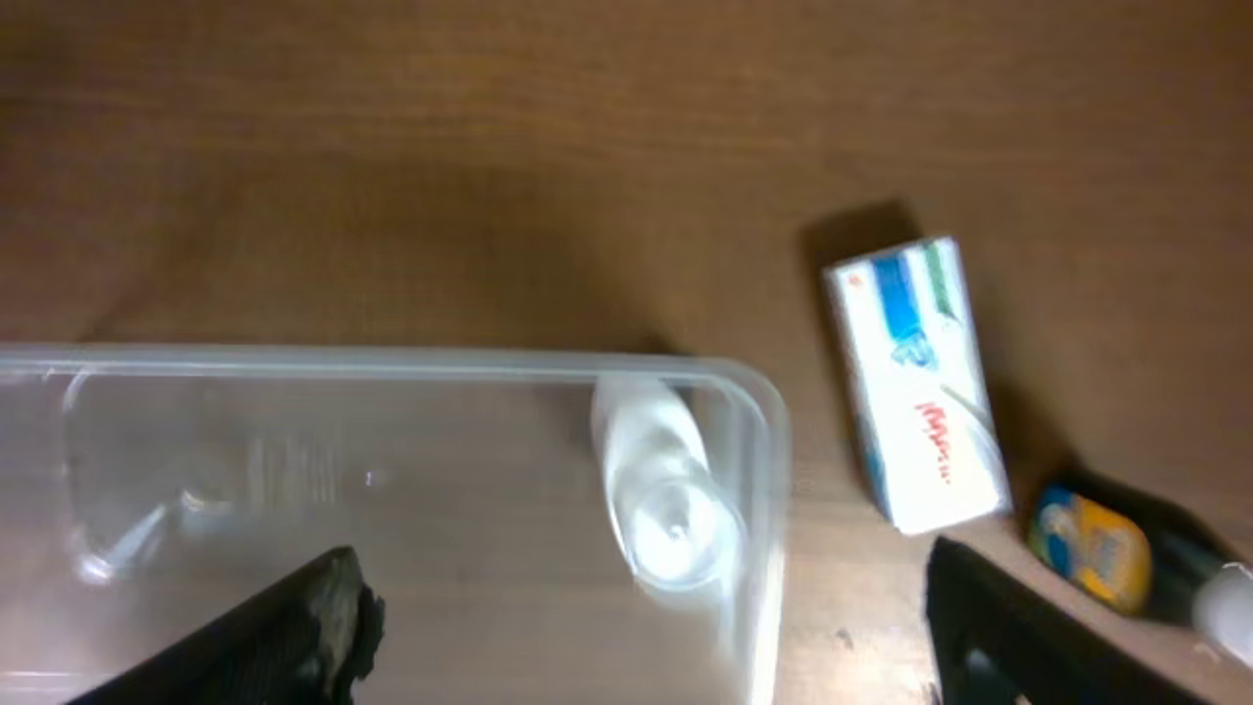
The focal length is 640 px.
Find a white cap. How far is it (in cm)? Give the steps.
Location: (1216, 613)
Edges: (1222, 568), (1222, 647)
Size in the image = 647 − 568 = 79 px
Actual size ≈ 2.6 cm
Depth = focal length × actual size / size in the image = 640 × 2.6 / 79 = 21.1 cm
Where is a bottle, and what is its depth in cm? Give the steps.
Location: (1116, 539)
Edges: (1129, 616), (1178, 507)
Size in the image = √((1178 − 1129)² + (616 − 507)²) = 120 px
Actual size ≈ 4.8 cm
Depth = focal length × actual size / size in the image = 640 × 4.8 / 120 = 25.6 cm
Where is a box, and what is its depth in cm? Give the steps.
Location: (897, 290)
Edges: (888, 252), (945, 526)
Size in the image = √((945 − 888)² + (526 − 252)²) = 280 px
Actual size ≈ 12.5 cm
Depth = focal length × actual size / size in the image = 640 × 12.5 / 280 = 28.6 cm
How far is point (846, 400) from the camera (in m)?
0.299
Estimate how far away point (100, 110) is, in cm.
27.5
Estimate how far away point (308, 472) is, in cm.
29.5
